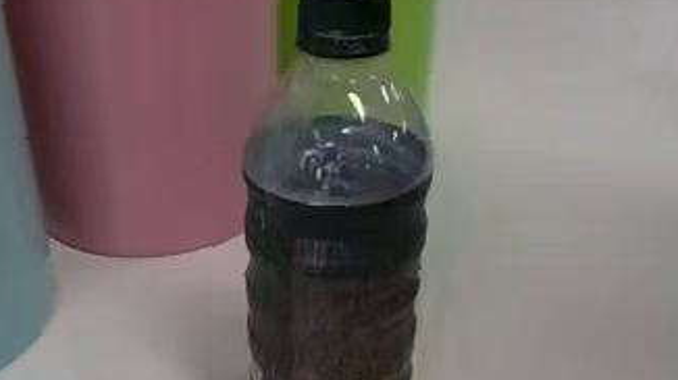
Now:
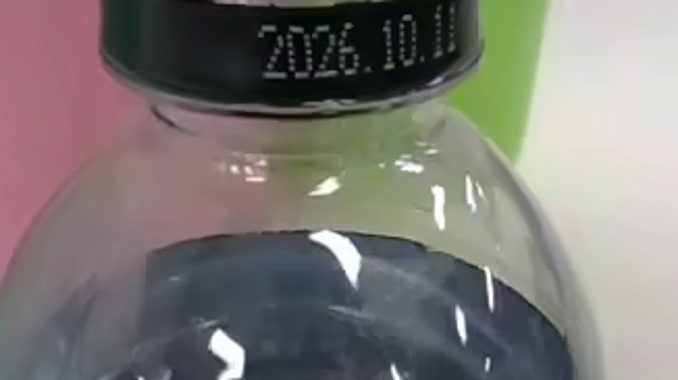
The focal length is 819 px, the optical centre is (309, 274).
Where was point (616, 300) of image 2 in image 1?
[480, 194]
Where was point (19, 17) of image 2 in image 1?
[171, 39]
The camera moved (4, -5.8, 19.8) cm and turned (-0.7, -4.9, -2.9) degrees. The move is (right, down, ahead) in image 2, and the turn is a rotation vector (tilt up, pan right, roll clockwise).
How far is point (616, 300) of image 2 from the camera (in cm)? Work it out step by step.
In image 1: (480, 194)
Lens distortion: small
Corrected for the turn = (480, 194) rotated by (0.7, 4.9, 2.9) degrees = (559, 193)
Shift in y = 193 - 300 = -107 px
Pixels from centre = 193 - 274 = -81 px
Depth = (focal length · move down - pixels from centre · move ahead) / shift = (819 · (-5.8) - (-81) · 19.8) / (-107) = (-4750.2 - (-1603.8)) / (-107) = -3146.4 / (-107) = 29.4 cm
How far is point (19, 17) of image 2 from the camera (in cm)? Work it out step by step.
In image 1: (171, 39)
Lens distortion: small
Corrected for the turn = (171, 39) rotated by (0.7, 4.9, 2.9) degrees = (254, 26)
Shift in x = 254 - 19 = 235 px
Pixels from centre = 254 - 309 = -55 px
Depth = (focal length · move right - pixels from centre · move ahead) / shift = (819 · 4 - (-55) · 19.8) / 235 = (3276 - (-1089)) / 235 = 4365 / 235 = 18.6 cm
